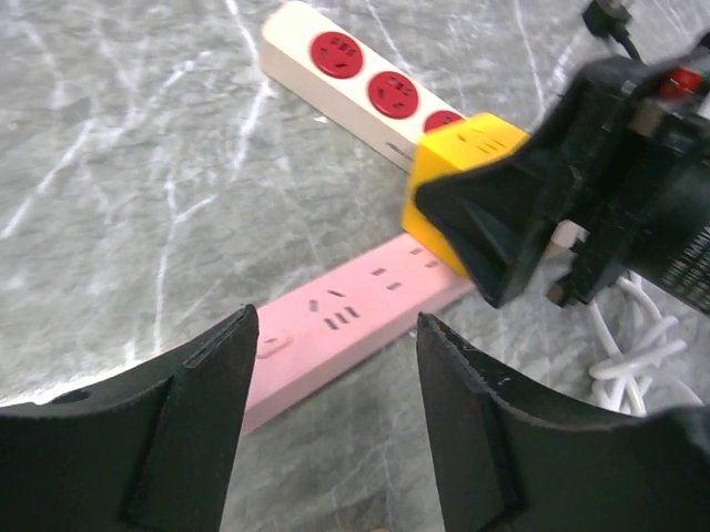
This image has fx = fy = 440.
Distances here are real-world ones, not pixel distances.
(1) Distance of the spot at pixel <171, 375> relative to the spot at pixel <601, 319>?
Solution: 29 centimetres
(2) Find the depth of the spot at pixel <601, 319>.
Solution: 29 centimetres
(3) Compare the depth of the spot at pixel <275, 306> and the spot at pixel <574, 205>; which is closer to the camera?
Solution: The spot at pixel <574, 205>
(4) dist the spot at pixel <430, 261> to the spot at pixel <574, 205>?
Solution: 11 centimetres
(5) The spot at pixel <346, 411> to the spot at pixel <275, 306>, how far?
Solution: 7 centimetres
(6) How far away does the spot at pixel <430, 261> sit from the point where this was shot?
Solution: 25 centimetres
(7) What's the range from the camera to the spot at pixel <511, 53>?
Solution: 38 centimetres
